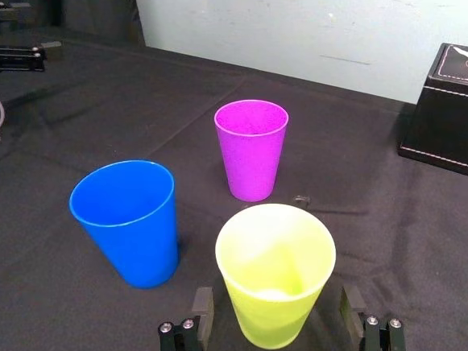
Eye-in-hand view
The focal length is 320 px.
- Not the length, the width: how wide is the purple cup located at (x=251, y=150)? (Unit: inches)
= 2.1
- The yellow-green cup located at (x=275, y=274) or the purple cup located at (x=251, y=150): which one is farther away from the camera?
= purple cup
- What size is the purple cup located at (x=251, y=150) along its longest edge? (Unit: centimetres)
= 9.4
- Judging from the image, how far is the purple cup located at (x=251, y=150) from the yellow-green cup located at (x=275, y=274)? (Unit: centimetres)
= 10.1
